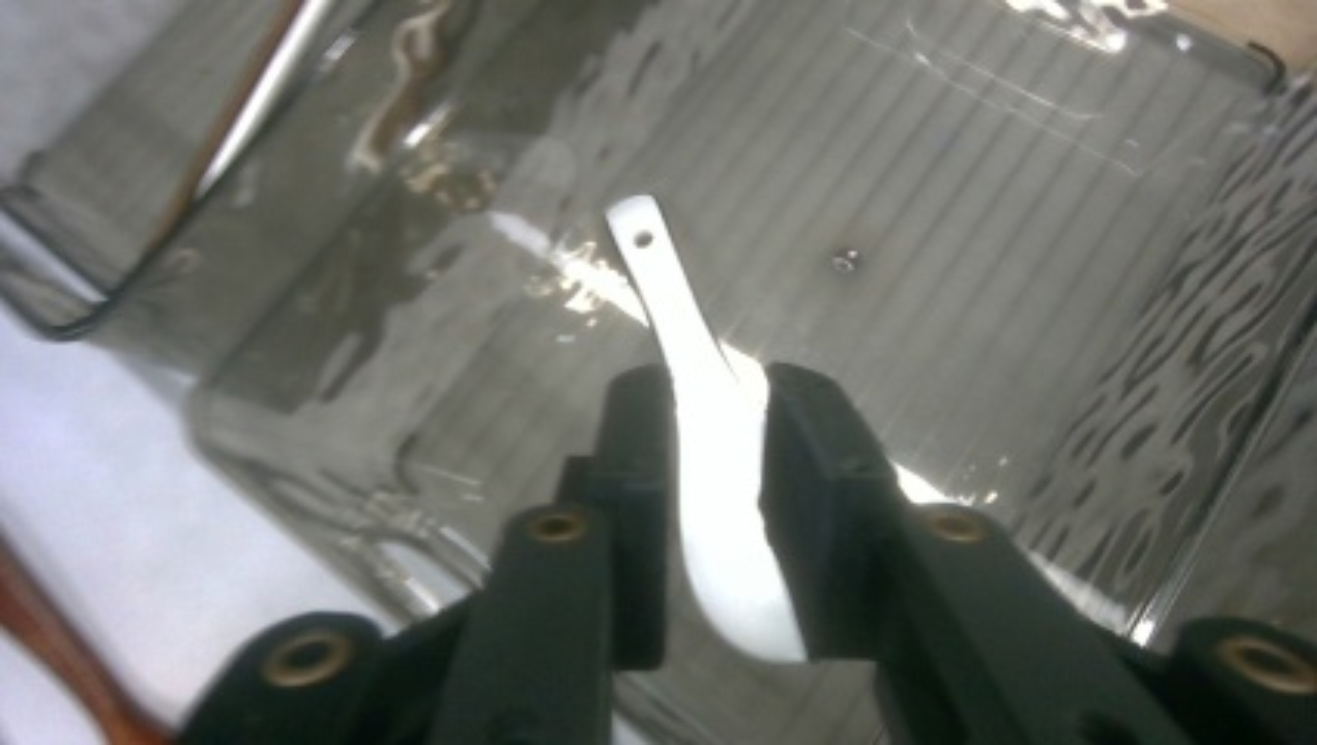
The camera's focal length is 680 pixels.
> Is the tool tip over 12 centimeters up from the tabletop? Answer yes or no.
No
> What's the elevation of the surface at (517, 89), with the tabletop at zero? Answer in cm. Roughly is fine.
~2 centimeters
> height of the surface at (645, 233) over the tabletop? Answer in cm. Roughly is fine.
~0 centimeters
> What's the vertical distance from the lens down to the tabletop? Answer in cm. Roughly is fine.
~18 centimeters
